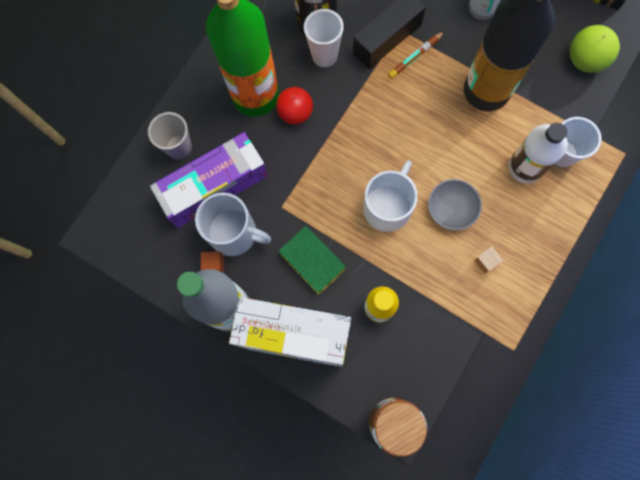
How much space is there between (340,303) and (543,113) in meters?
0.507

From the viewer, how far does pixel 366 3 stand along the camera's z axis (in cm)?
117.6

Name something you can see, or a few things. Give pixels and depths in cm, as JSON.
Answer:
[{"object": "cup", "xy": [170, 135], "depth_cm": 111.3}]

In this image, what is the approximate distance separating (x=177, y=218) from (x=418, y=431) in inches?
20.57

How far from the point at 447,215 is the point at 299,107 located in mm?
321

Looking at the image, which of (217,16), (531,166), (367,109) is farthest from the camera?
(367,109)

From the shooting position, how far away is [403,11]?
110.2 cm

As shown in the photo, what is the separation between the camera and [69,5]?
82.66 inches

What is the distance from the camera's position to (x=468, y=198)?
107.4cm

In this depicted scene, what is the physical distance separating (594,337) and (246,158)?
37.73 inches

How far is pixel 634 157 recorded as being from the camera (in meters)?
1.924

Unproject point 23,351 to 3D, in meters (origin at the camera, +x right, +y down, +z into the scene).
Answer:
(-0.895, 0.336, 1.846)

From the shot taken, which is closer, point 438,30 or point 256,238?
point 256,238

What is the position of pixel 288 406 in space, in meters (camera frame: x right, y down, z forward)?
(-0.092, 0.487, 1.789)

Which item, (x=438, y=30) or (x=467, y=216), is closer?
(x=467, y=216)

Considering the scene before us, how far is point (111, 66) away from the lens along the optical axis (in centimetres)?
204.5

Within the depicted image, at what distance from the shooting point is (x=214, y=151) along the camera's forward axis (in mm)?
1044

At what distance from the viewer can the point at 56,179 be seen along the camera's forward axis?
6.440 feet
